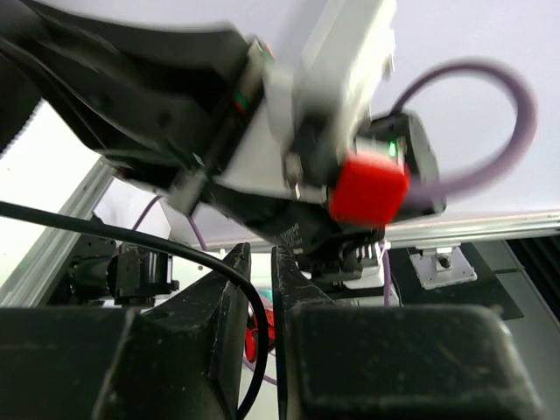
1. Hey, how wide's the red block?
around 19 millimeters
